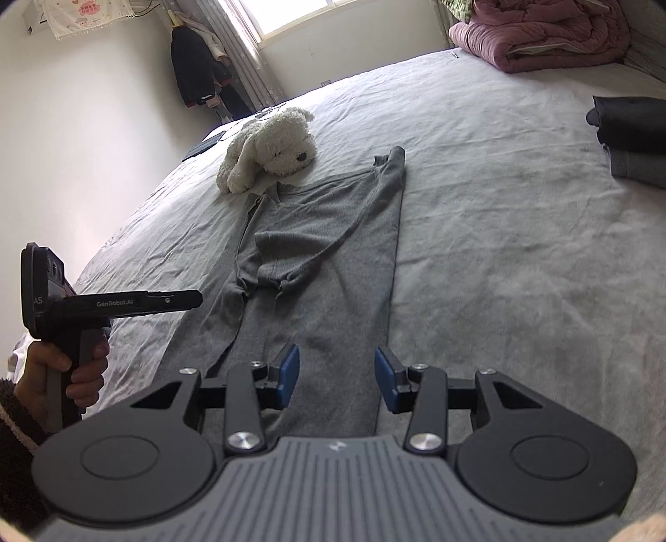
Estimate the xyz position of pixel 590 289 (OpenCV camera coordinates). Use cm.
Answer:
(19.5, 0.9, 17.6)

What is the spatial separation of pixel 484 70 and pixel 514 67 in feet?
0.333

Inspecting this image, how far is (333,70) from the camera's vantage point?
6.800 ft

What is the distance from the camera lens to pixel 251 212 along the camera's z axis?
48.5 centimetres

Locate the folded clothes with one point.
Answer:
(632, 137)

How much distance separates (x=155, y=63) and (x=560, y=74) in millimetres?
2663

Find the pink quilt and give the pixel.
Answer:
(541, 33)

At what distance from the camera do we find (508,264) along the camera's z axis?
0.230 m

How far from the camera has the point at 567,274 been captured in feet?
0.641

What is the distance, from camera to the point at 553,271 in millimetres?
205

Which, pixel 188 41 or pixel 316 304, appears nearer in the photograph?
pixel 316 304

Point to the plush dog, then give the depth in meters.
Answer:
[271,147], 0.543 meters

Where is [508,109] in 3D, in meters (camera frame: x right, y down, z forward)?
(0.304, -0.293, 0.424)

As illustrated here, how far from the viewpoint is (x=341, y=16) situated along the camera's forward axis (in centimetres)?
171.9

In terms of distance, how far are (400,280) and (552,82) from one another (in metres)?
0.625

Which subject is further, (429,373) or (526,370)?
(526,370)

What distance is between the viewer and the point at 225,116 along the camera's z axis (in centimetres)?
233.5

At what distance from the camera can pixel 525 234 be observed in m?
0.244

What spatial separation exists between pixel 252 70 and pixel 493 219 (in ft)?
8.290

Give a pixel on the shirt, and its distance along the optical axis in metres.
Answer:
(333, 249), 0.326 metres

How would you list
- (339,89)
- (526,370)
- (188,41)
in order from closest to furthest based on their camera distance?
(526,370) → (339,89) → (188,41)
